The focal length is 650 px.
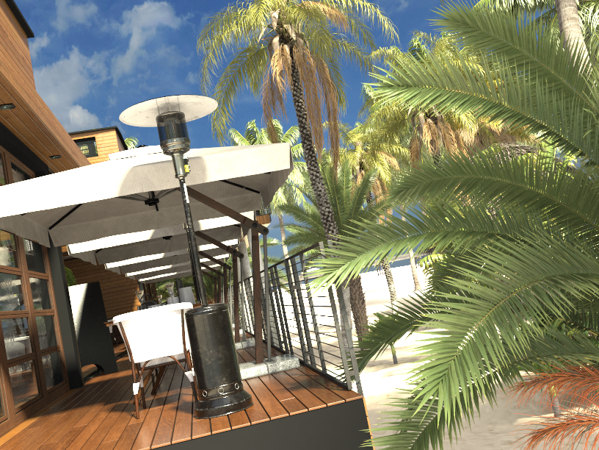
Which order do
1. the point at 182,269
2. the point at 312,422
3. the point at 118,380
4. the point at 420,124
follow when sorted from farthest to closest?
the point at 420,124 → the point at 182,269 → the point at 118,380 → the point at 312,422

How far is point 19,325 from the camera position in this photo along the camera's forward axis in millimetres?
6643

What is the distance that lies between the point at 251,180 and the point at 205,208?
0.81 m

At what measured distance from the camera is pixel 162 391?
623 centimetres

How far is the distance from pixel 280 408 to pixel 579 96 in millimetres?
2930

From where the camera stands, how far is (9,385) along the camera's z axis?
5.89 meters

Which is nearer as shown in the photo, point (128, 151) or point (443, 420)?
point (443, 420)

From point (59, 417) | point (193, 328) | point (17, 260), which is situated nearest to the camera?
point (193, 328)

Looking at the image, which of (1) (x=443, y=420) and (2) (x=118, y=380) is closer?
(1) (x=443, y=420)

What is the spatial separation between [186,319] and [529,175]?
2.74m

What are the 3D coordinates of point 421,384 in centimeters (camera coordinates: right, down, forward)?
(49, 63, 259)

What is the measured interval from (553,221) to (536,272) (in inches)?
64.5

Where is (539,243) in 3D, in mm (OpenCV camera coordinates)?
(1220, 95, 3285)

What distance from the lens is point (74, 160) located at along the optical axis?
29.2ft

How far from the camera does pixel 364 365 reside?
469cm

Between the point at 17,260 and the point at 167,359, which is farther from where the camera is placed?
the point at 17,260

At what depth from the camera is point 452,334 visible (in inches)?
109

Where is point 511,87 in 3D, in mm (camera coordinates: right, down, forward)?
(1272, -823, 3883)

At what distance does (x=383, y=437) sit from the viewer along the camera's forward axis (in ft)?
11.3

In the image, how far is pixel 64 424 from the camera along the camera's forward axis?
17.6ft

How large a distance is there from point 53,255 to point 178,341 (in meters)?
4.17

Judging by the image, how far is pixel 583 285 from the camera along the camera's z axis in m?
3.05

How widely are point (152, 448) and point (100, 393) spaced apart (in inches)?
144
